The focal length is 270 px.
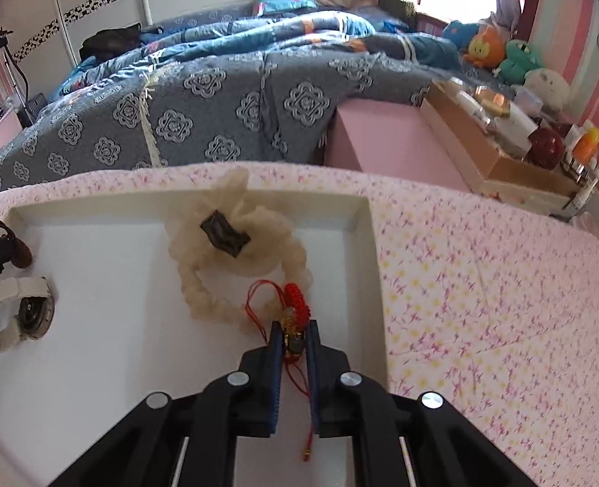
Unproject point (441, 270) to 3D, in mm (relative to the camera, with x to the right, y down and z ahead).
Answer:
(95, 17, 159)

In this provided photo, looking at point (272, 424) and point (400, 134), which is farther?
point (400, 134)

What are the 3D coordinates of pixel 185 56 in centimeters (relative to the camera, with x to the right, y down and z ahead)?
(-45.7, -77.5, 81.5)

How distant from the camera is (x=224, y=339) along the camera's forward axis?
0.131 meters

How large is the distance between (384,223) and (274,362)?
4.90 inches

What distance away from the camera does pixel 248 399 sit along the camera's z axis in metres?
0.071

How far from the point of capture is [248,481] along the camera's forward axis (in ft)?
0.296

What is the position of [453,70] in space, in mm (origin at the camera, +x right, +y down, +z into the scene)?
(469, -531, 576)

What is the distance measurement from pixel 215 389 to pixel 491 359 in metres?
0.163

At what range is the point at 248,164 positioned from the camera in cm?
20.5

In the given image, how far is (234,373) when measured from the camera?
78 mm

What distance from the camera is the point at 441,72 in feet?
1.545

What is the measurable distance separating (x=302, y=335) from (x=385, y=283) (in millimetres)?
69

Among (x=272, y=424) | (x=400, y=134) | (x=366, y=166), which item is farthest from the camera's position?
(x=400, y=134)

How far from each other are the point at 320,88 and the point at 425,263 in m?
0.401

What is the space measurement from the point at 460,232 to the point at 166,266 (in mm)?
209

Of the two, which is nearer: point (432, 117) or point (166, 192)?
point (166, 192)

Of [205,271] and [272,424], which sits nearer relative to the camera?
[272,424]

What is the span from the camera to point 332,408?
68 millimetres

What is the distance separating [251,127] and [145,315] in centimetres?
45.6

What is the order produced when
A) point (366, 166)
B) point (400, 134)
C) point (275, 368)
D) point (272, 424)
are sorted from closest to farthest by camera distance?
point (272, 424) < point (275, 368) < point (366, 166) < point (400, 134)

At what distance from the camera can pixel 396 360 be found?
12.9 centimetres

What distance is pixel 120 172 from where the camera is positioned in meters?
0.205
